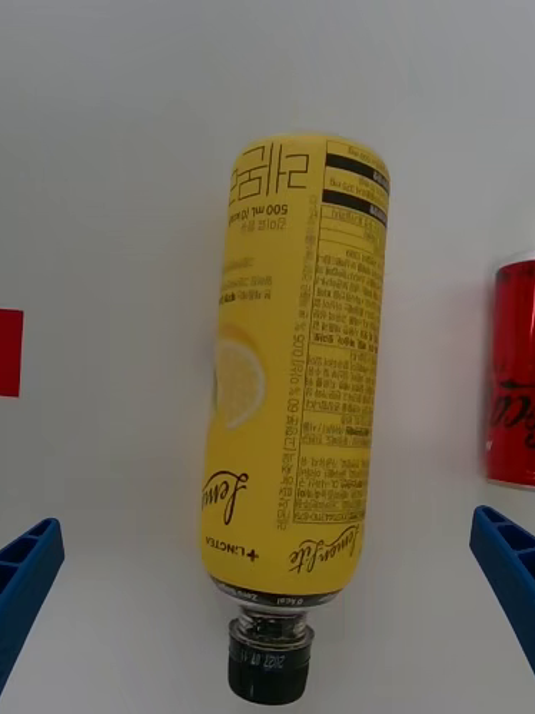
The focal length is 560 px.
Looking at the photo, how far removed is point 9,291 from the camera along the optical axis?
23.1cm

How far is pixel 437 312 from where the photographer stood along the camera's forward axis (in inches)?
10.74

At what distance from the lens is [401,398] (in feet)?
0.870

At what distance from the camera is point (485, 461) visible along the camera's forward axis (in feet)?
0.892

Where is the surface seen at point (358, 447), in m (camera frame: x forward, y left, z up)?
(0.199, -0.032, -0.032)

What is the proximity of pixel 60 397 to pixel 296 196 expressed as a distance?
12.6 cm

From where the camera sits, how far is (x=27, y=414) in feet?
0.752

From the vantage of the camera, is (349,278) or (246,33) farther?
(246,33)

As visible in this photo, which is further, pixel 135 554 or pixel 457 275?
pixel 457 275

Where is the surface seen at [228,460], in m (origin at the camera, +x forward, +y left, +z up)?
(0.194, 0.014, -0.036)

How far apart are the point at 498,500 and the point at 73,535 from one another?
19.8 cm

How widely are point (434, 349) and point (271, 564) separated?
137 millimetres

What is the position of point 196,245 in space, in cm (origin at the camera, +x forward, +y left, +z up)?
(25.0, 3.1, 4.9)

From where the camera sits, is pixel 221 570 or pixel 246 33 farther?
pixel 246 33

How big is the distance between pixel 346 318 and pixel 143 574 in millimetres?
137

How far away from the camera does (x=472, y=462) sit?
0.888 feet

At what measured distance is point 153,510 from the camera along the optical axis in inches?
9.32

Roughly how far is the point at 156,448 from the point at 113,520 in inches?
1.35

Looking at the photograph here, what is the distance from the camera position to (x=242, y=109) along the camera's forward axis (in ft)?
0.850

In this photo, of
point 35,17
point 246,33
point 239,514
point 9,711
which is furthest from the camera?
point 246,33

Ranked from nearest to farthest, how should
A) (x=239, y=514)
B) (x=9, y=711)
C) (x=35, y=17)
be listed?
(x=239, y=514) → (x=9, y=711) → (x=35, y=17)

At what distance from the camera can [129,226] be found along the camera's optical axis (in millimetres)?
244

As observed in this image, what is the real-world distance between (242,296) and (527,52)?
22.4 cm
